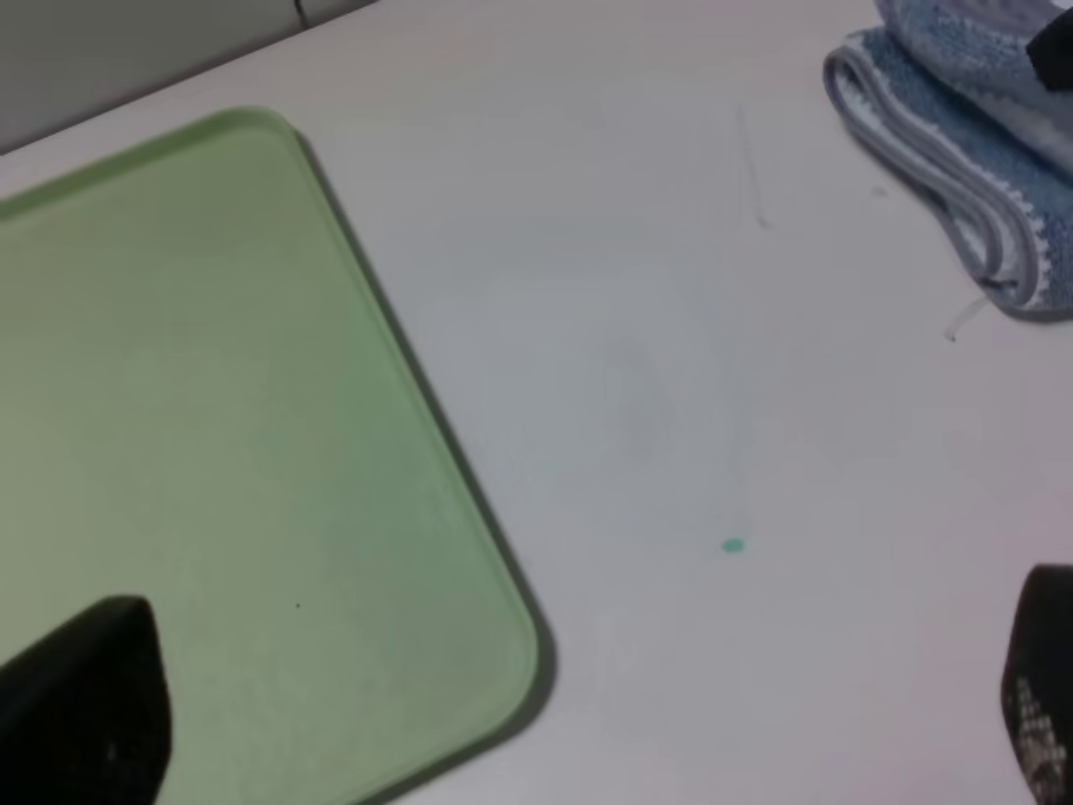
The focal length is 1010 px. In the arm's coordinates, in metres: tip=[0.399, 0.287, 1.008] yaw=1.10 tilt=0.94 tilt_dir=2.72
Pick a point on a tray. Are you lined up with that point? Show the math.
Tray: at (203, 421)
Where the gripper would land if it went straight down: below the image
Offset right in the image ~ -0.181 m
Offset up in the image ~ 0.204 m
Image right, in the arm's axes = (cos(yaw), sin(yaw)) = (cos(1.10), sin(1.10)) = (0.454, 0.891)
Image up, in the arm's axes = (-sin(yaw), cos(yaw)) = (-0.891, 0.454)
Move = offset right * image right + offset up * image up = -0.181 * (0.454, 0.891) + 0.204 * (-0.891, 0.454) = (-0.264, -0.069) m
Goal = tip + move = (0.399, 0.287) + (-0.264, -0.069) = (0.135, 0.218) m
Length of the move = sqrt((-0.264)**2 + (-0.069)**2) = 0.273 m
Lined up (within 0.02 m)? 0.273 >= 0.02, so no
